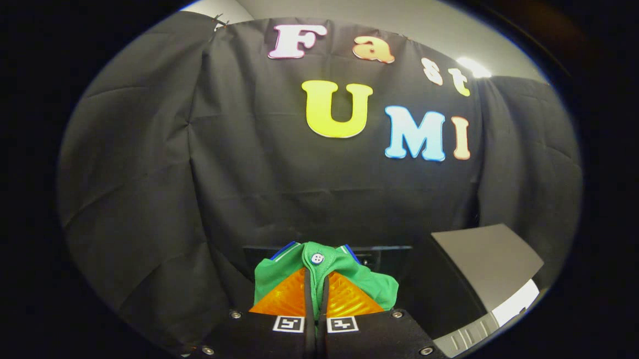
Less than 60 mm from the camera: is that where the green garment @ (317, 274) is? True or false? False.
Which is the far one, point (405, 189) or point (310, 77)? point (405, 189)
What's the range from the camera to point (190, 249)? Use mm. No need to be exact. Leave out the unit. 510
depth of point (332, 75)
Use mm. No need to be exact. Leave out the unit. 709
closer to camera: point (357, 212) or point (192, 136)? point (192, 136)
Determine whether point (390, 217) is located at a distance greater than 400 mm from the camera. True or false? True.
